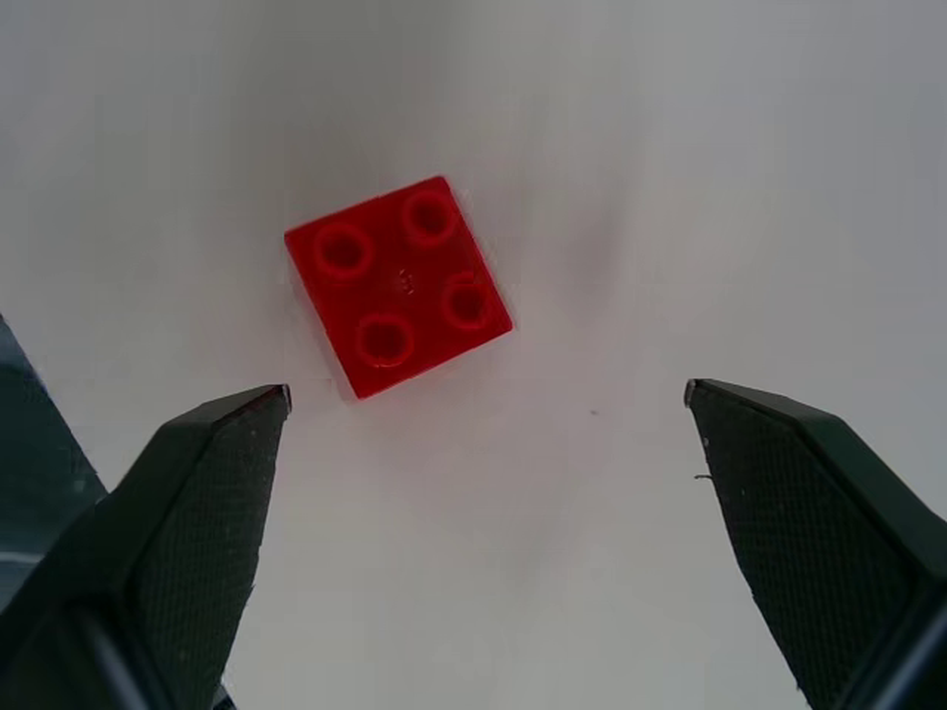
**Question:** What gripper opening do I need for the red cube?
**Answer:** That'd be about 3.5 cm.

